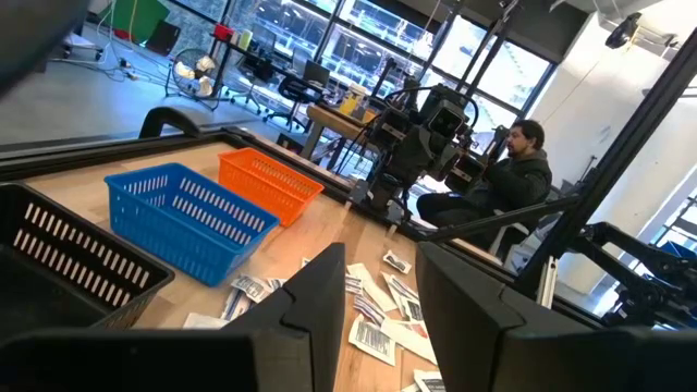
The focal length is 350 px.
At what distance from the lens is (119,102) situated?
2.987 meters

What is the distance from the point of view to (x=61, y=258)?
11.18 inches

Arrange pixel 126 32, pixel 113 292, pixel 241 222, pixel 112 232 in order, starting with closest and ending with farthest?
1. pixel 113 292
2. pixel 112 232
3. pixel 241 222
4. pixel 126 32

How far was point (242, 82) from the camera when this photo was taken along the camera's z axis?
12.578 ft

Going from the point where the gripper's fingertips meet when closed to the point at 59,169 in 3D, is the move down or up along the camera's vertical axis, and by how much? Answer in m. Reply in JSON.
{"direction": "up", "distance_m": 0.055}

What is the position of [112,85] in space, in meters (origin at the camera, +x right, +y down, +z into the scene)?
(-2.254, -1.079, 3.307)

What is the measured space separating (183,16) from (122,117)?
1.655 meters

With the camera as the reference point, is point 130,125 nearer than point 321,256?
No

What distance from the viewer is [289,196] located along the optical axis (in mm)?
528

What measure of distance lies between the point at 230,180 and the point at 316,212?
0.178 metres

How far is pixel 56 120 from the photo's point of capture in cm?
223.3

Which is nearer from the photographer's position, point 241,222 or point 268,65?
point 241,222

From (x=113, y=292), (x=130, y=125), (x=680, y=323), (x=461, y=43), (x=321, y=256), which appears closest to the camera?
(x=321, y=256)

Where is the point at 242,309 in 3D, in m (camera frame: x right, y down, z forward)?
(-0.108, 0.110, 0.349)

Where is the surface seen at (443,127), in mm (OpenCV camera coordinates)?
(157, -120, 594)

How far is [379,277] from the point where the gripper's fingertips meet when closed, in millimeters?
446

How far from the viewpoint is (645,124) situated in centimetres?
60.5

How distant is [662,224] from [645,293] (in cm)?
370.4

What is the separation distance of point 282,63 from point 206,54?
866 mm

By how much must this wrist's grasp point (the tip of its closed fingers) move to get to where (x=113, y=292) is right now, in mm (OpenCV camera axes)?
(-199, 55, 169)

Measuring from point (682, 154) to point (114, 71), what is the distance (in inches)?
223.63

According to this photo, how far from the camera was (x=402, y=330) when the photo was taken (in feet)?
1.448

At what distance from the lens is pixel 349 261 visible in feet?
1.782

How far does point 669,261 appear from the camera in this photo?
27.85 inches

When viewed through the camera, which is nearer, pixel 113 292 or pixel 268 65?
pixel 113 292

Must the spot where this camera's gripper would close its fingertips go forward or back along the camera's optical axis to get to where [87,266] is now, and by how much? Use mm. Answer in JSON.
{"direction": "forward", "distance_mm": 171}

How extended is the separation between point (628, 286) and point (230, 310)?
0.819m
